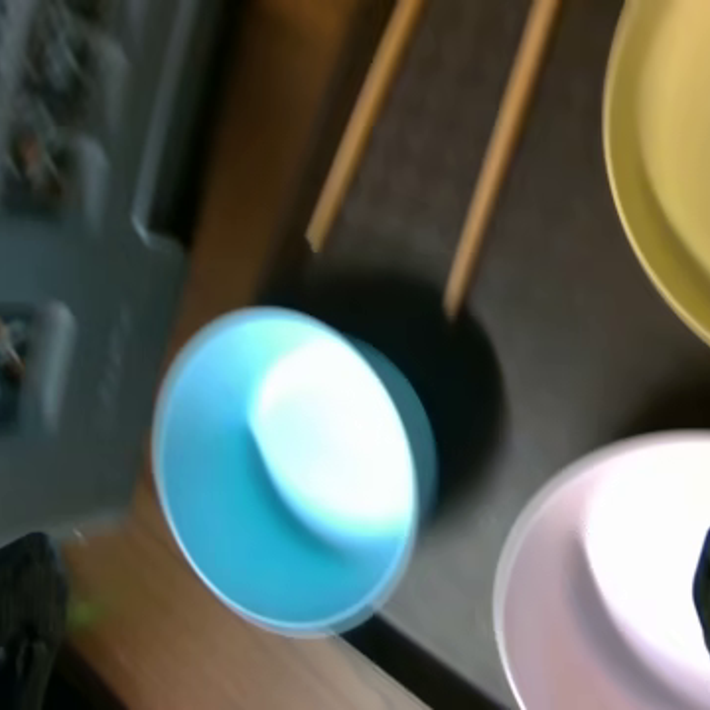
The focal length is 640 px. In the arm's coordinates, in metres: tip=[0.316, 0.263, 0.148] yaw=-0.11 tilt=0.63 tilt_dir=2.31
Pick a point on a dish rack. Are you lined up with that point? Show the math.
Dish rack: at (10, 95)
Where the gripper would land, going straight down: (572, 439)
Offset right in the picture ≈ -0.174 m
Offset up in the picture ≈ 0.122 m
Picture right, in the arm's axes = (cos(yaw), sin(yaw)) = (cos(-0.11), sin(-0.11)) = (0.994, -0.110)
Picture up, in the arm's axes = (-sin(yaw), cos(yaw)) = (0.110, 0.994)
Move = offset right · picture right + offset up · picture up = -0.174 · (0.994, -0.110) + 0.122 · (0.110, 0.994) = (-0.160, 0.140) m
New position = tip + move = (0.316, 0.263) + (-0.160, 0.140) = (0.156, 0.403) m
Distance to move = √((-0.160)² + 0.140²) = 0.213 m
Lined up (within 0.02 m)? 0.213 ≥ 0.02, so no
